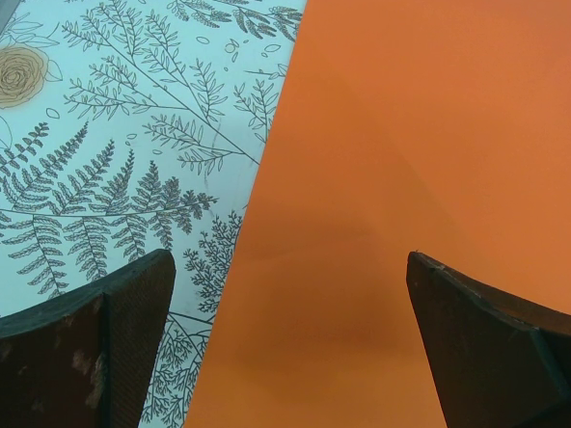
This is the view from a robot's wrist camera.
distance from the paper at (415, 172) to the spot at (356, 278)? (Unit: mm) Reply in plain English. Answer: Estimated: 61 millimeters.
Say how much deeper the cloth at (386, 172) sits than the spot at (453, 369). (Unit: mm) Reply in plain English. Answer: Estimated 82 millimeters.
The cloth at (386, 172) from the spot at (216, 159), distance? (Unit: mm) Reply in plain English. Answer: I'd say 85 millimeters.
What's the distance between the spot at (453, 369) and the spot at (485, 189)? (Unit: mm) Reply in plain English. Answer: They're about 109 millimeters apart.
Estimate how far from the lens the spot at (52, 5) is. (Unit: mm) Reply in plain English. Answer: 221 millimeters or so.
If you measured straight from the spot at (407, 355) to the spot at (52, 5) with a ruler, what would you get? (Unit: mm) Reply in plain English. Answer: 273 millimeters
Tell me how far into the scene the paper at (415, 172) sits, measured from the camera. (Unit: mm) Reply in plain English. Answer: It's about 187 millimeters away.
